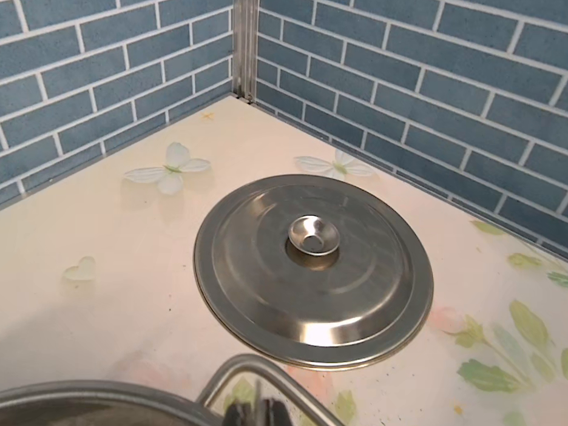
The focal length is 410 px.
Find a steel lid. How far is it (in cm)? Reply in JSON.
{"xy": [312, 261], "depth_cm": 43.3}
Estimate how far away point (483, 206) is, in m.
0.57
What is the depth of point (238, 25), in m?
0.69
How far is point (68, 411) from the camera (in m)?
0.18
